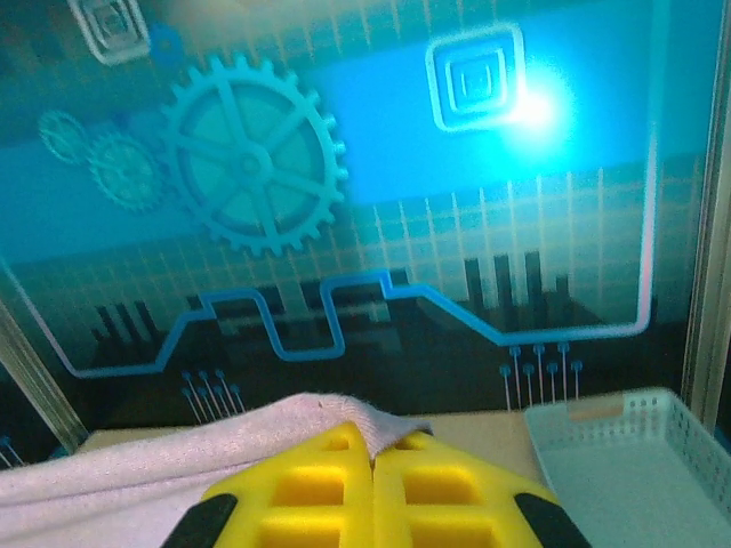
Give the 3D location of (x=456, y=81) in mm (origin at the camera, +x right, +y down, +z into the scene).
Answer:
(110, -244, 551)

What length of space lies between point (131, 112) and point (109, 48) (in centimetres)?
8.3

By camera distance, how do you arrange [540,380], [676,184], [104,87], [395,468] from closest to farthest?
[395,468] < [676,184] < [104,87] < [540,380]

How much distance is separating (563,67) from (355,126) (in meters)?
0.262

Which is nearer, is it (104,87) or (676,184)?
(676,184)

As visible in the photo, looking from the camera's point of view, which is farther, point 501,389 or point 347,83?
point 501,389

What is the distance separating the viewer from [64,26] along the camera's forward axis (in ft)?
1.962

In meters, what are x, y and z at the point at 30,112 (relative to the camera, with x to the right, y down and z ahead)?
(-0.506, -0.250, 0.665)

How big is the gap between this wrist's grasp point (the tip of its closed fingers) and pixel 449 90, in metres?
0.546

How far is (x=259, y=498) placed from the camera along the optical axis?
0.206 feet

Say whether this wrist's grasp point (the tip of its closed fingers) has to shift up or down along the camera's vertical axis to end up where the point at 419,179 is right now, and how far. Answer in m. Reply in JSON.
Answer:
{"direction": "up", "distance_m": 0.171}

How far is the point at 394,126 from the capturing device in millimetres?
589

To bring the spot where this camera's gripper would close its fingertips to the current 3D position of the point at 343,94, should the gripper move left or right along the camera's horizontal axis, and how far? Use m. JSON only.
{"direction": "left", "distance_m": 0.033}

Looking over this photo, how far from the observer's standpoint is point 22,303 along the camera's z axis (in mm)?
847

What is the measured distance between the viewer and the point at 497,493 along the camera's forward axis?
63mm

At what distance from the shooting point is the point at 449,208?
0.626 metres

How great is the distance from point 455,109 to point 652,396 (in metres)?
0.486

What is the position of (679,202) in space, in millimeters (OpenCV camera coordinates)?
(400, -97, 567)

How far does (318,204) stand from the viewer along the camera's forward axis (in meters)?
0.659

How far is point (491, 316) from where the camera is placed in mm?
693

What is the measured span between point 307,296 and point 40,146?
475 millimetres

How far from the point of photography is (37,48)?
61.8 centimetres

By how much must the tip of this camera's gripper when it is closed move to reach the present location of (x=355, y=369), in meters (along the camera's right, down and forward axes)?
(-0.021, 0.125, 0.692)

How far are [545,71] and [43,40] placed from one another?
669 millimetres

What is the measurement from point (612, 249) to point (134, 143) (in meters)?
0.706

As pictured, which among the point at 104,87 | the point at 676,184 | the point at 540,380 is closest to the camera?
the point at 676,184
